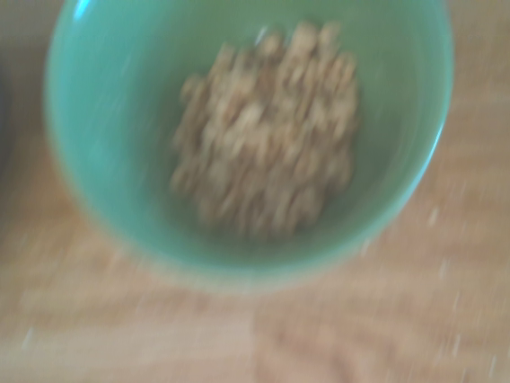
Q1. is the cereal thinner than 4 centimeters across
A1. No.

